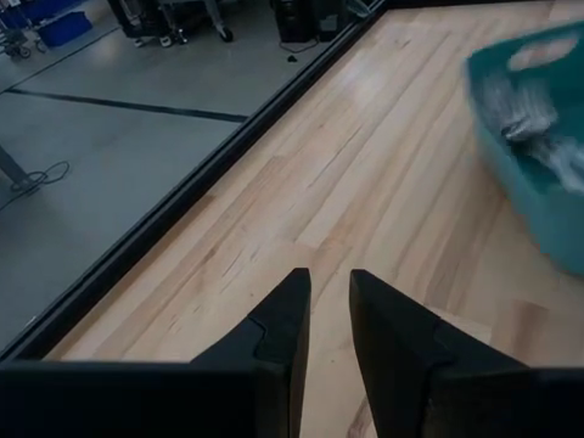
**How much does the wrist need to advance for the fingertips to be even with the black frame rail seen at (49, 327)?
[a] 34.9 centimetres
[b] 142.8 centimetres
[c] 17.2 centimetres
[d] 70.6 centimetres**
c

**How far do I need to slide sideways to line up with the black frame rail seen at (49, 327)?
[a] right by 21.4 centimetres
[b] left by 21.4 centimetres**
b

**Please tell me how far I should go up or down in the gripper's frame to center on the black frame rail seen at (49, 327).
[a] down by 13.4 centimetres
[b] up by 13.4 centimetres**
a

